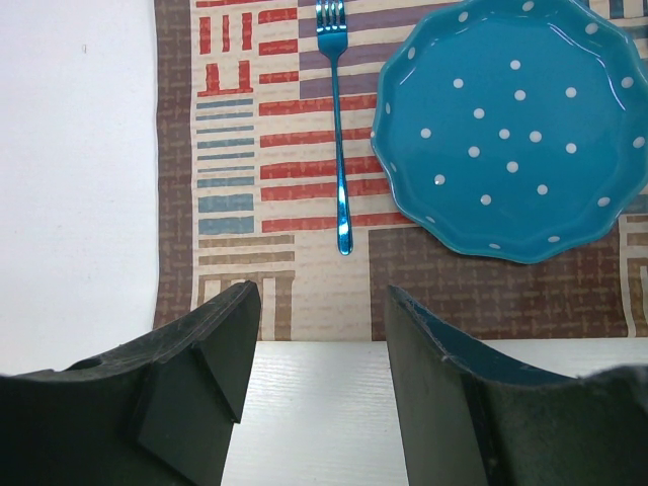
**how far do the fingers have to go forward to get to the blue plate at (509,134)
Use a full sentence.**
Looking down the gripper's axis, the fingertips are behind the blue plate at (509,134) by 17 centimetres.

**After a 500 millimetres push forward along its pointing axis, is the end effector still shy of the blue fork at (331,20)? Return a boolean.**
False

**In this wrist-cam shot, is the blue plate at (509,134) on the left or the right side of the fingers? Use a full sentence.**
The side of the gripper that the blue plate at (509,134) is on is the right.

